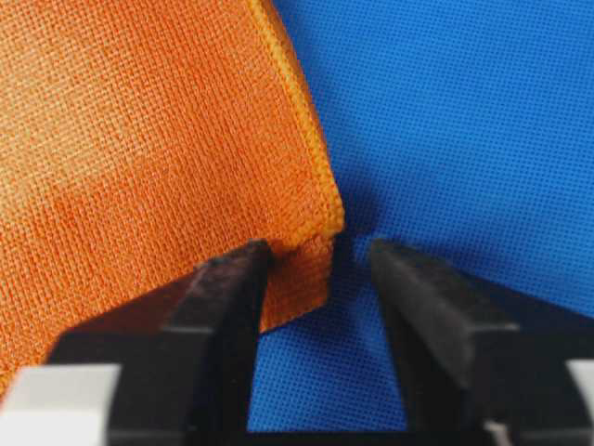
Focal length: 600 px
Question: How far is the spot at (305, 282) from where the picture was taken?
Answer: That's 16.5 centimetres.

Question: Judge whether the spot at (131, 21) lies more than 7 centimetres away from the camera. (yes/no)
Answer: Yes.

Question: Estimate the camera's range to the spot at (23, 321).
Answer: It's about 17.0 centimetres away.

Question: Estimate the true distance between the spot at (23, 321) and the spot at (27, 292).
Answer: Around 0.8 centimetres.

